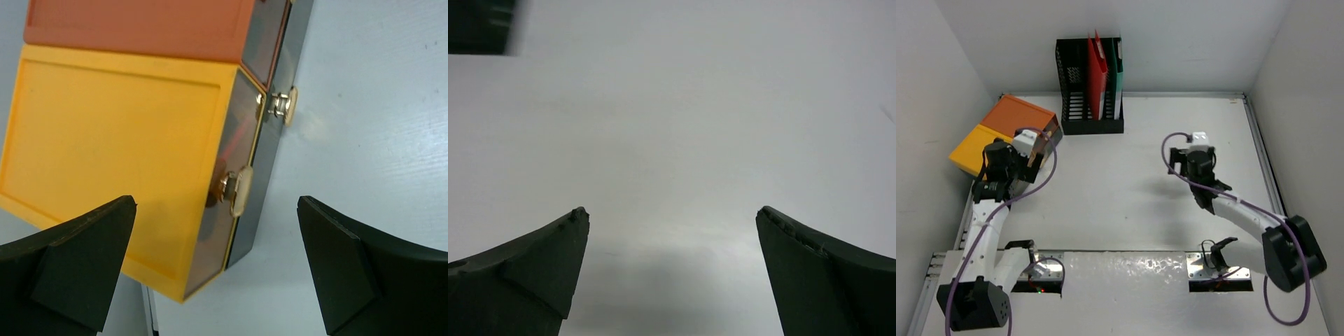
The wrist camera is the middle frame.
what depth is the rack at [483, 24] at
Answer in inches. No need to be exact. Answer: Around 12 inches
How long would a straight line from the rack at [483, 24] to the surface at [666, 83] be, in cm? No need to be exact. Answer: Around 22 centimeters
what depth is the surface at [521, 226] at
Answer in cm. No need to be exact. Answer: Around 26 centimeters
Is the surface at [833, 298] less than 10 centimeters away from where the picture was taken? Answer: Yes
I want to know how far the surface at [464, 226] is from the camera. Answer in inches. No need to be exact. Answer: Around 10 inches
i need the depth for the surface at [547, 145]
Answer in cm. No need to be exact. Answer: Around 28 centimeters
